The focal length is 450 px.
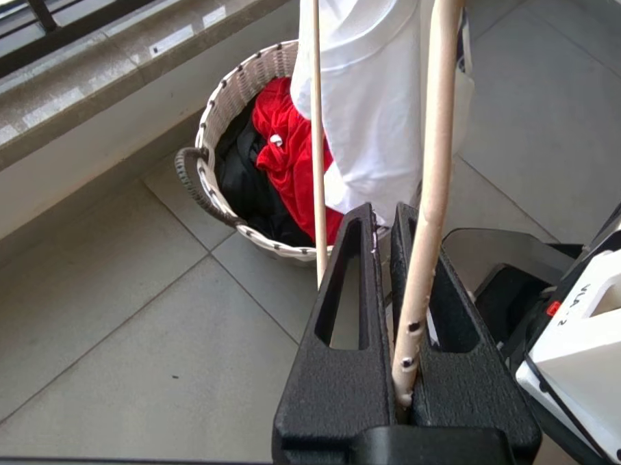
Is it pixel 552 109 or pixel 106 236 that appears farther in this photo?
pixel 552 109

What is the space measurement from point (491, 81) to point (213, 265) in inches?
34.99

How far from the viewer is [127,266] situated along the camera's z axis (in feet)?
3.068

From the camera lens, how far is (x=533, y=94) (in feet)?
3.877

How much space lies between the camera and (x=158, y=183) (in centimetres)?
101.0

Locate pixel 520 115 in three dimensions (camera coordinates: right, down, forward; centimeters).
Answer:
(56.4, -31.5, 115.3)

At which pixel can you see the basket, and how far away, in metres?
(234, 94), 0.744 metres

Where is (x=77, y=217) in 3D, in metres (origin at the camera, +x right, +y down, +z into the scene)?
(-0.487, -0.030, 0.964)

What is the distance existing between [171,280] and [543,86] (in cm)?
109.4

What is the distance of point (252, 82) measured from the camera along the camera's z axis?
2.483 ft

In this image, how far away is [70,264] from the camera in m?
0.928

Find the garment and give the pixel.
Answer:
(370, 88)

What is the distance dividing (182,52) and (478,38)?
0.872m

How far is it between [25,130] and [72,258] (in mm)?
303

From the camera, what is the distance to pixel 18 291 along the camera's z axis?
2.955 feet

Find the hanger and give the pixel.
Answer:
[435, 155]

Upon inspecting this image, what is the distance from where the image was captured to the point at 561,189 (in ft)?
3.519

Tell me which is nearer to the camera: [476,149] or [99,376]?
[99,376]

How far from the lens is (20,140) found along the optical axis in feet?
2.360
